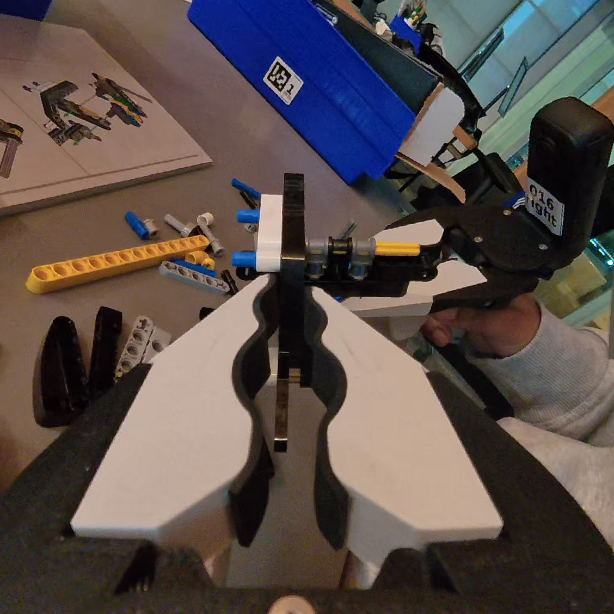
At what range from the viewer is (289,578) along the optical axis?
16.0 cm

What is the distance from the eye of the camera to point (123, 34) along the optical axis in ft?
1.20

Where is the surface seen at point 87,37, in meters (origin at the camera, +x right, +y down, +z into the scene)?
(-0.154, -0.186, 0.313)

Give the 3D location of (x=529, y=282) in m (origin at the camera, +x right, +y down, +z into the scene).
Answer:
(0.142, -0.013, 0.285)

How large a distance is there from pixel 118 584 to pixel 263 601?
0.02 meters

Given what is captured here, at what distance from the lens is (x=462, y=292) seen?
0.28m

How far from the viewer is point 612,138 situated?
0.24m

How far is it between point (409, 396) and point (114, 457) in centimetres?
5.6

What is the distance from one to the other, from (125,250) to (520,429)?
0.29 meters

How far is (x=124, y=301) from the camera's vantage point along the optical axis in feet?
0.63

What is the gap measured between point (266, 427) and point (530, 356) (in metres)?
0.25

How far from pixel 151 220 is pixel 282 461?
0.14m

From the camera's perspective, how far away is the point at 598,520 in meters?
0.22

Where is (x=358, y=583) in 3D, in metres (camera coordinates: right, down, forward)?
(0.022, 0.120, 0.182)

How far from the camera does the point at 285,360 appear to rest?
14.8 cm

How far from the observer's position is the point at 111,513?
0.06 metres

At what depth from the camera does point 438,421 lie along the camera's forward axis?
8.2 cm
